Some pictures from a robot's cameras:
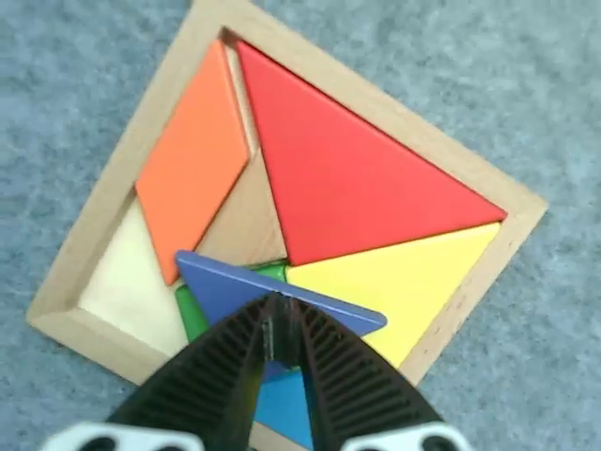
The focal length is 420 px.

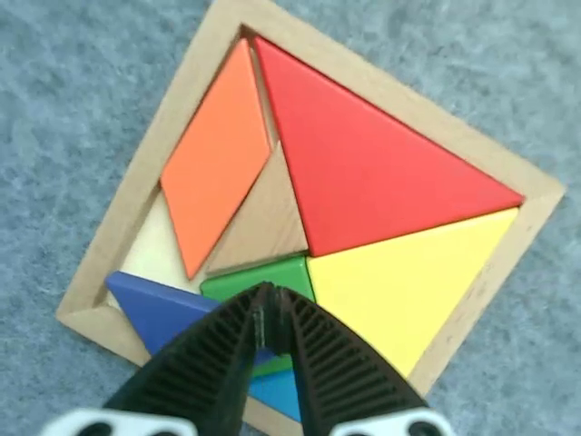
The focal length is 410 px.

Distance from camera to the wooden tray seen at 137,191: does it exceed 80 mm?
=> Yes
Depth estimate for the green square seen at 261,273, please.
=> 129 mm
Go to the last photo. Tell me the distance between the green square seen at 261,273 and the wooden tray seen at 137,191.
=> 46 mm
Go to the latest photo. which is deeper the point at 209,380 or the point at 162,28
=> The point at 162,28
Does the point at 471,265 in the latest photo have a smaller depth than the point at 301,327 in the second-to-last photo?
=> No
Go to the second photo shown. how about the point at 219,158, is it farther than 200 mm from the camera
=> No
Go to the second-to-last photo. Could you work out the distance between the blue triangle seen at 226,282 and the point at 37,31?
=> 95 mm
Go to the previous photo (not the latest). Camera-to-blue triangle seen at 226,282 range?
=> 122 mm
